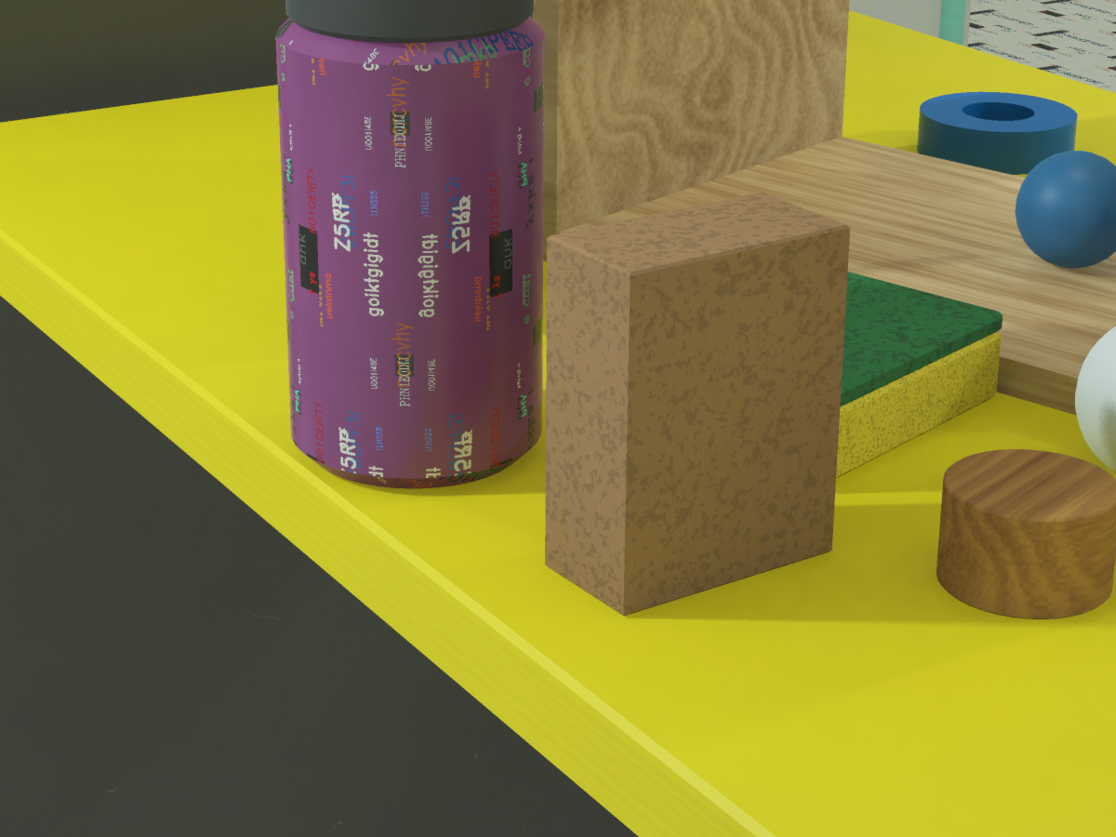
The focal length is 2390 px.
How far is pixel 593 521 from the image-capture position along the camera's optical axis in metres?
0.645

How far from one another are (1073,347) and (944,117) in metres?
0.271

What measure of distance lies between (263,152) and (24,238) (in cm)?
14.9

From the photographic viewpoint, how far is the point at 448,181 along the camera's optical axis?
68.0cm

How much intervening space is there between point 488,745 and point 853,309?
2.302 feet

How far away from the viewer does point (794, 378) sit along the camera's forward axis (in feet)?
2.135

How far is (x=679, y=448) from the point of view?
635 mm

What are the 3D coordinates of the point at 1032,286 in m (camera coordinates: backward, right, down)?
(-0.859, 0.171, -0.047)

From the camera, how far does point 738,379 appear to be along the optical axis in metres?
0.639

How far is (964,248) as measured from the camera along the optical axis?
0.899m

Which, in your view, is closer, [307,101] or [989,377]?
[307,101]

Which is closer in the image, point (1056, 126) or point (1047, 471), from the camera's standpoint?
point (1047, 471)

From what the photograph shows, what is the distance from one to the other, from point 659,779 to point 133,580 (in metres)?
0.728

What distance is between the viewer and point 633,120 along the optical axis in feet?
3.056

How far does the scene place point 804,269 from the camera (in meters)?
0.640

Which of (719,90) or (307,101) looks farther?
(719,90)

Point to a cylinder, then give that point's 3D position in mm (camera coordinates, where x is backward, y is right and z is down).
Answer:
(1028, 534), at (-634, 125, 31)

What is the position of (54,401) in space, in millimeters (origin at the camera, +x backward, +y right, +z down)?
(-1205, -254, -9)
